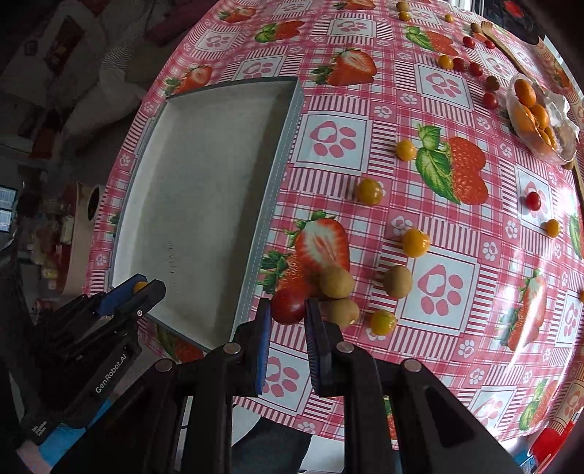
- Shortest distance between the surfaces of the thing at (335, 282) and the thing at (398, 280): 2.3 cm
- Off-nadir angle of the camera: 18 degrees
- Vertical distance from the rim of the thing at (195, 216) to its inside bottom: 2.9 cm
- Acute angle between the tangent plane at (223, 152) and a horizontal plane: 1 degree
